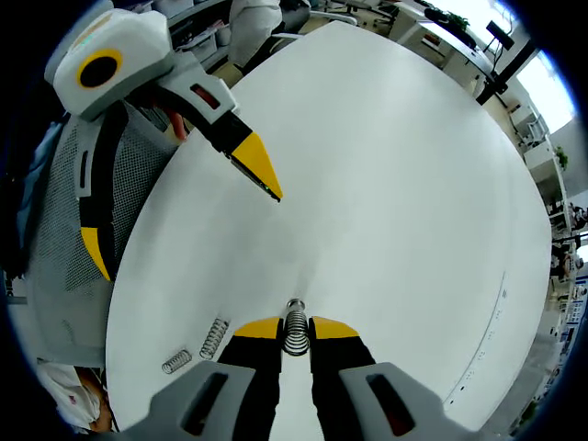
the spring at pixel column 294, row 332 z-depth (cm) = 10
pixel column 223, row 226 range from camera (cm) = 19
pixel column 440, row 264 z distance from camera (cm) = 20
camera-to-pixel column 163, row 269 distance (cm) = 18
pixel column 422, row 166 depth estimate (cm) = 22
real distance pixel column 422, row 166 to the spring at pixel column 294, row 332 (cm) = 25
3D distance between pixel column 192, row 293 and pixel column 254, row 307 (cm) = 7
pixel column 215, row 340 depth estimate (cm) = 16
